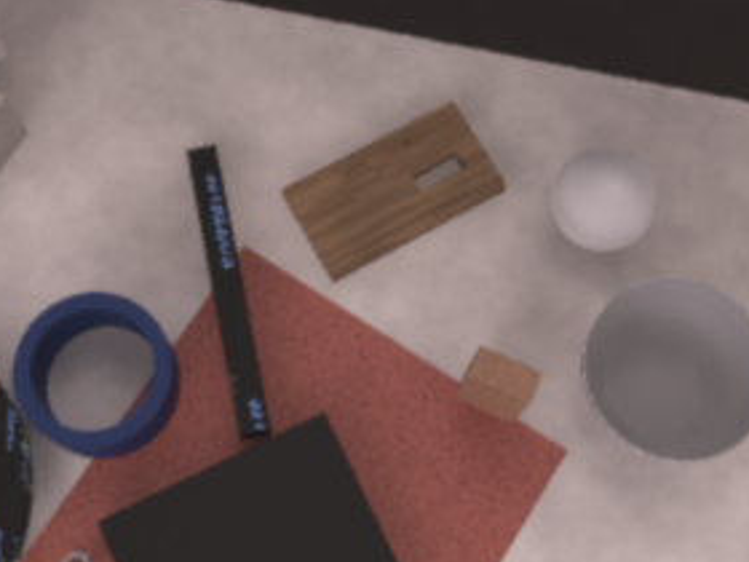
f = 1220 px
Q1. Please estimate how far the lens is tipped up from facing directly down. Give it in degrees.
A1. 16 deg

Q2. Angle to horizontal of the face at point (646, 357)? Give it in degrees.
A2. 0 deg

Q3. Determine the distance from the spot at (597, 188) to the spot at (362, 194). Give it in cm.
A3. 15.6 cm

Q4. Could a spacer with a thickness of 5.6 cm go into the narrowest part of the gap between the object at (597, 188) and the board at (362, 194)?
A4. No

